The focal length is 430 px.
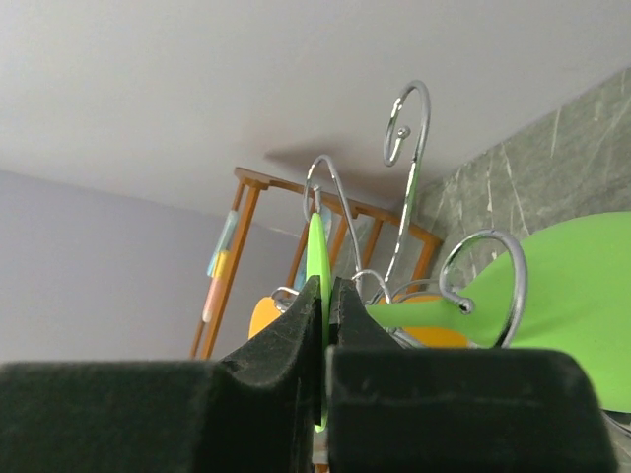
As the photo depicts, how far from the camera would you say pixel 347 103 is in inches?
22.23

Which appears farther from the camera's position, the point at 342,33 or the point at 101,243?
the point at 101,243

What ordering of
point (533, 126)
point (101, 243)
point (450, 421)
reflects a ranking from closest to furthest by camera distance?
1. point (450, 421)
2. point (533, 126)
3. point (101, 243)

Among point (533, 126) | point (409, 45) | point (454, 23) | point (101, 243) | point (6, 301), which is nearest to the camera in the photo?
point (454, 23)

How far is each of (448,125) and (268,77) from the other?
0.821 ft

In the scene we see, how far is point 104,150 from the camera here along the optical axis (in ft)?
2.42

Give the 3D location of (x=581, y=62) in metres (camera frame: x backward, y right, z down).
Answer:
(-0.449, 0.296, -0.194)

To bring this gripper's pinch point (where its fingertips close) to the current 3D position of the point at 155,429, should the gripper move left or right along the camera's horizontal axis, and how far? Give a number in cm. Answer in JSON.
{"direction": "left", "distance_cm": 1.8}

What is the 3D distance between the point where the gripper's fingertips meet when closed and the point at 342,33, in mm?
389

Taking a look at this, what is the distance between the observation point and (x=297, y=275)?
75.1 centimetres

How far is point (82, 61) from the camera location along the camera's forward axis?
1.774 feet

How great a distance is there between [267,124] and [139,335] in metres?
0.48

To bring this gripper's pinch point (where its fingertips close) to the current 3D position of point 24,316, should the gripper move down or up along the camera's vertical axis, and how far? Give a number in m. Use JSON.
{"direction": "down", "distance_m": 0.119}

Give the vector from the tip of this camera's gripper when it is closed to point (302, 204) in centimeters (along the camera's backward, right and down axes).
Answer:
(-72.5, -3.2, -8.3)

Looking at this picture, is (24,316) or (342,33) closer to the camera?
(342,33)

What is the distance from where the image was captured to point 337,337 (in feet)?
0.30

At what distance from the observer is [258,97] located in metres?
0.57

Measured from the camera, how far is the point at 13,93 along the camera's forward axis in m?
0.61

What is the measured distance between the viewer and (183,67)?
1.757 ft

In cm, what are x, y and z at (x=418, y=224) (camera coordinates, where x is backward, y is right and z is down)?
(-72.8, 17.9, -2.1)

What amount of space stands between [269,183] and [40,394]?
0.66 m

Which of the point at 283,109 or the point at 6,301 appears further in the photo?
the point at 6,301

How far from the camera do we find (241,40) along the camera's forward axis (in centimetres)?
48.4

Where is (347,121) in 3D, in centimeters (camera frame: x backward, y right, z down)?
(-60.2, 4.6, -16.2)

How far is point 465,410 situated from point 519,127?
617 mm

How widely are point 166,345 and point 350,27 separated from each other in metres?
0.67

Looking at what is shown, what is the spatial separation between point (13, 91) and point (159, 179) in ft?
0.86
